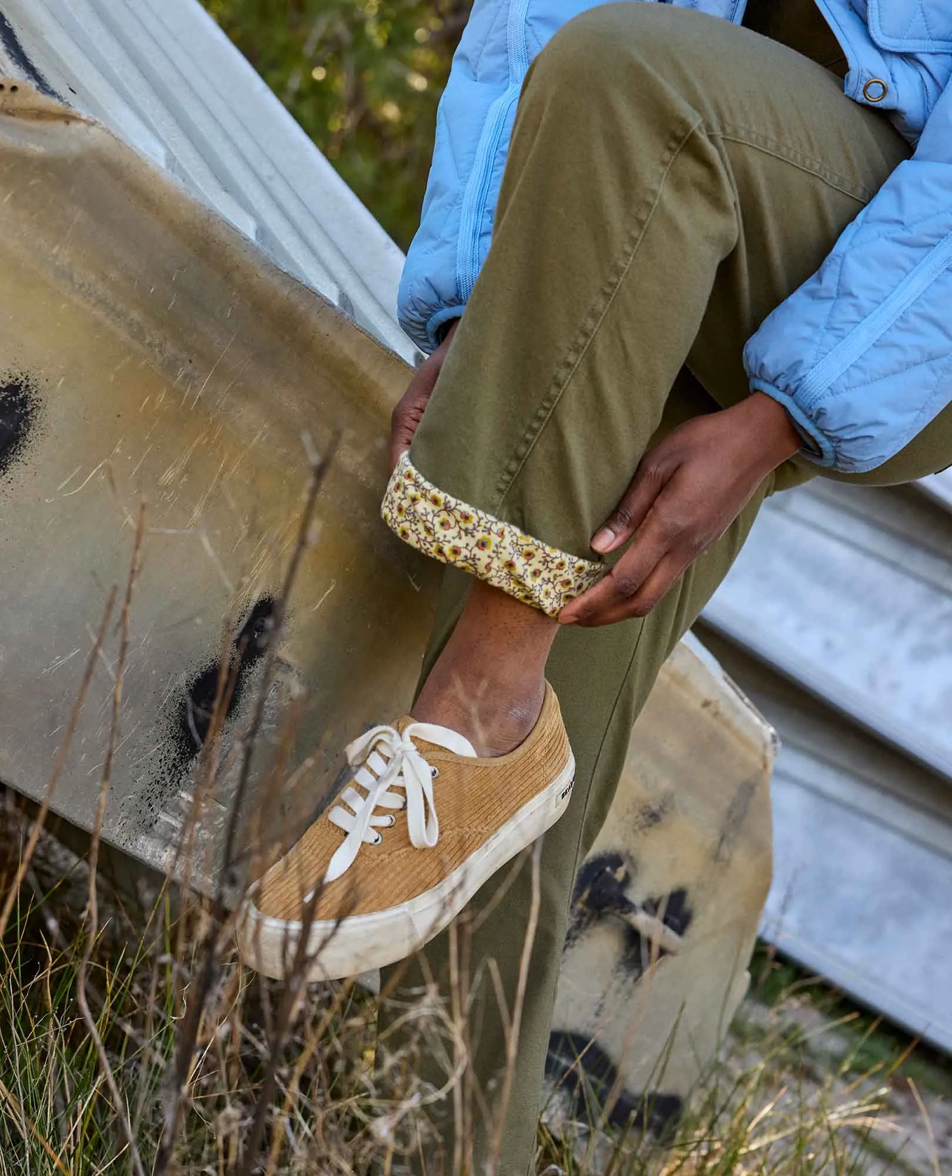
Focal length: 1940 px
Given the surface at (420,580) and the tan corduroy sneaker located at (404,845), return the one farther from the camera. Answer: That would be the surface at (420,580).
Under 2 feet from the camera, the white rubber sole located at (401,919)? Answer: no
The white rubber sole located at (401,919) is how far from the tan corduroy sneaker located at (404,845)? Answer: I'd say 0.2 feet.
